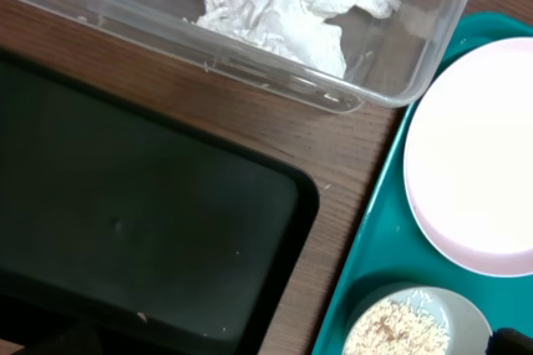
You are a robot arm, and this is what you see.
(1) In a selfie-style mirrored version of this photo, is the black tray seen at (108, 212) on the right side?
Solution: Yes
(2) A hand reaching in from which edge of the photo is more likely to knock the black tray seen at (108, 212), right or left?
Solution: Left
